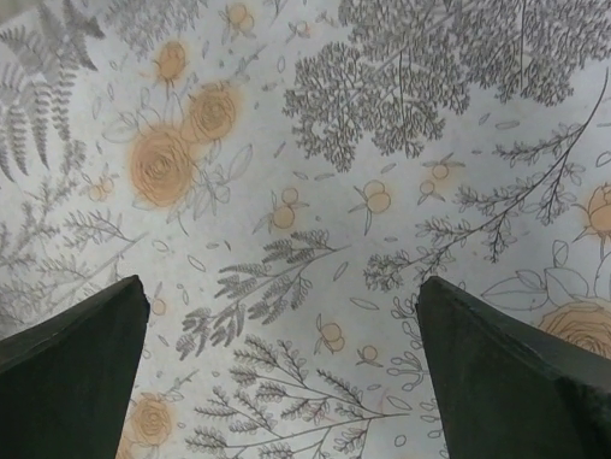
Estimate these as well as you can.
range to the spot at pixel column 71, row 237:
11.9 inches
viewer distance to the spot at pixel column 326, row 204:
9.8 inches
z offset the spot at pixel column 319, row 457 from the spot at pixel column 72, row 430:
6.1 inches
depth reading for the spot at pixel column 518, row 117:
8.6 inches
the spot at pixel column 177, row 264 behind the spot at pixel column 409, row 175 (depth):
1.7 inches
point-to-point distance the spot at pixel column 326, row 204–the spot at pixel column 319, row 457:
4.8 inches
